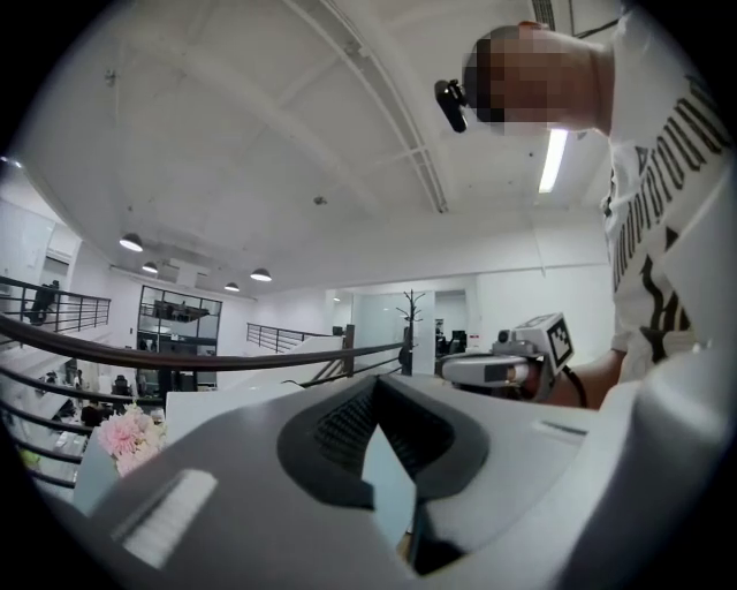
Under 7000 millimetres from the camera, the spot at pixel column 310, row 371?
Yes.
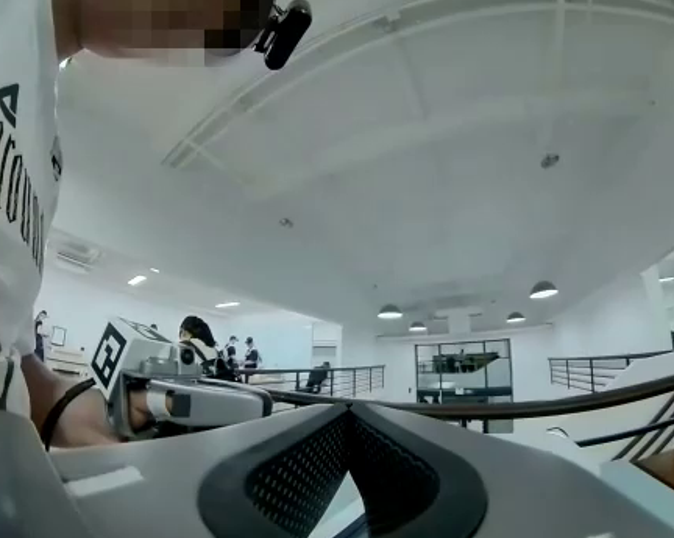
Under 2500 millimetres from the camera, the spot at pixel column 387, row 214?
No.
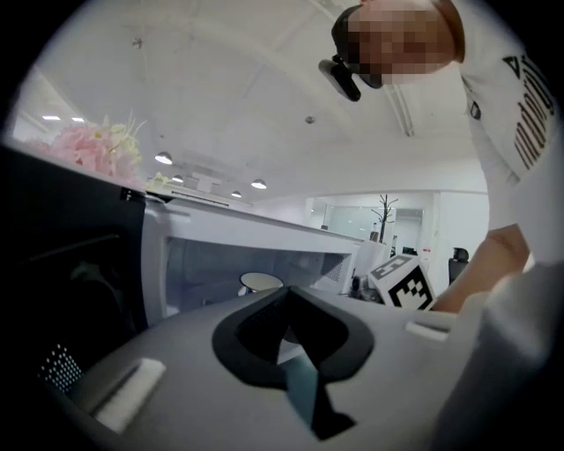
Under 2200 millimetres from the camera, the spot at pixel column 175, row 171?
No.
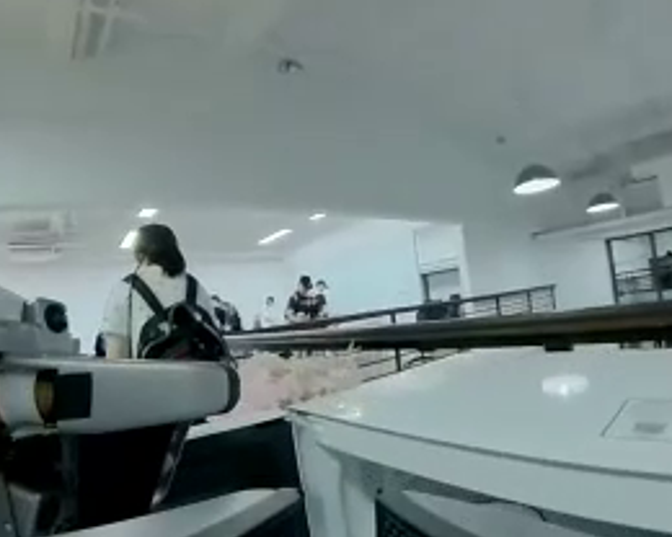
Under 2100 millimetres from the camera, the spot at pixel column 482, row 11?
No.
